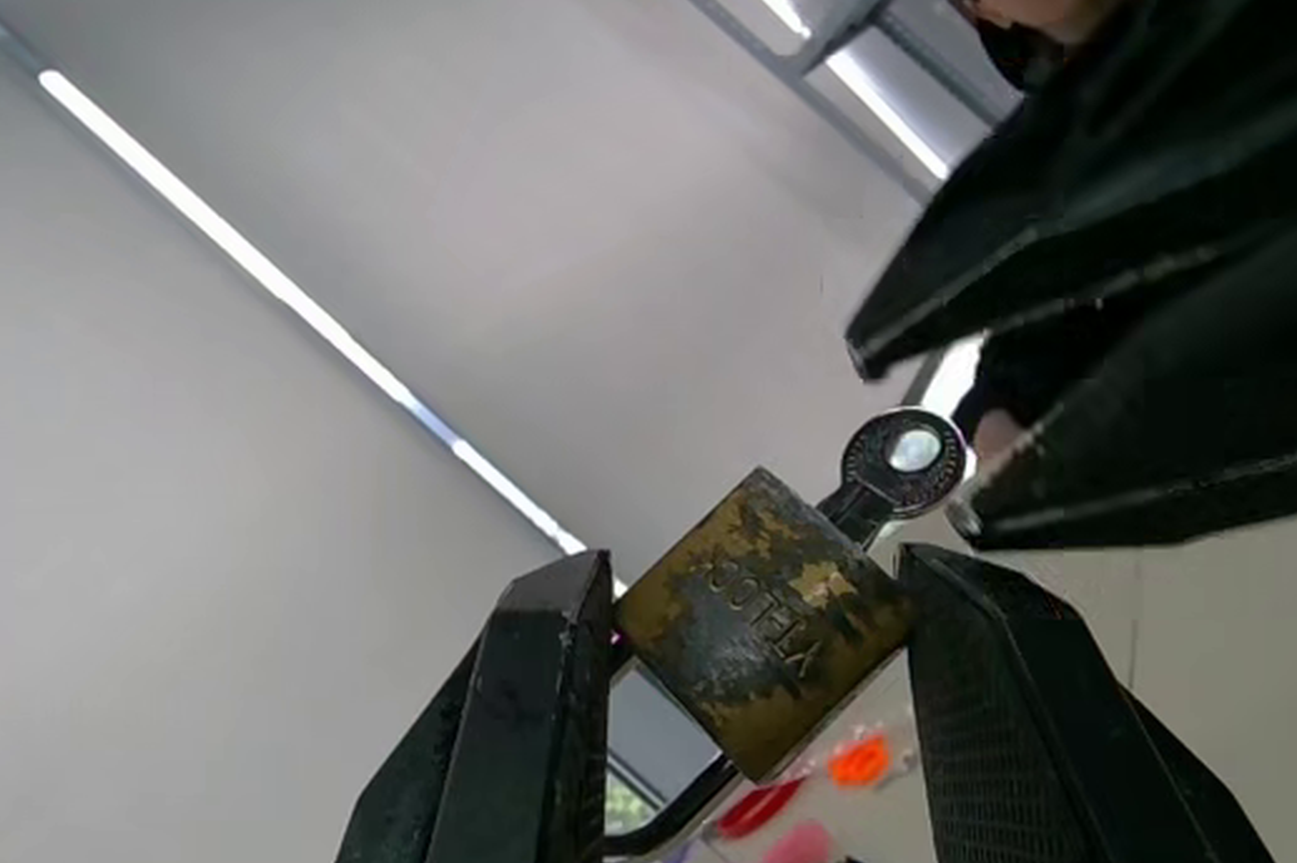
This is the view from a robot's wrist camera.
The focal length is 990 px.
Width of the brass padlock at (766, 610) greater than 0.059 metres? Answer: no
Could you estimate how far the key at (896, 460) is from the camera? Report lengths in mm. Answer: roughly 111 millimetres
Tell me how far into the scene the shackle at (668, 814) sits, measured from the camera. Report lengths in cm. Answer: roughly 11.1 centimetres
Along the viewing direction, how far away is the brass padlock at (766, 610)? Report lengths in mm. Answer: roughly 100 millimetres
